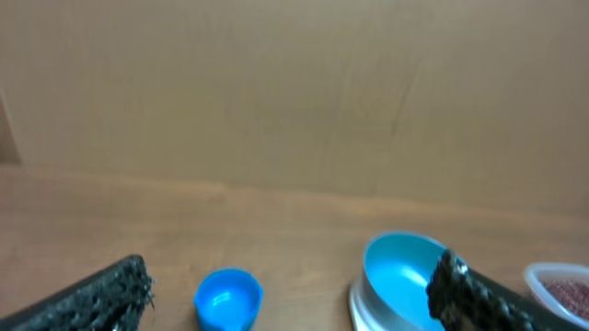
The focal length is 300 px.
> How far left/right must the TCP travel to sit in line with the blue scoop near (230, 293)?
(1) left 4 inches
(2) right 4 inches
1
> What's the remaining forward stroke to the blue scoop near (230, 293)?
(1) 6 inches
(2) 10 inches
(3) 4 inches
2
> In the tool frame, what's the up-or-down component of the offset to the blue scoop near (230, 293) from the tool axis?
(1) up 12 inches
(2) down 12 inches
2
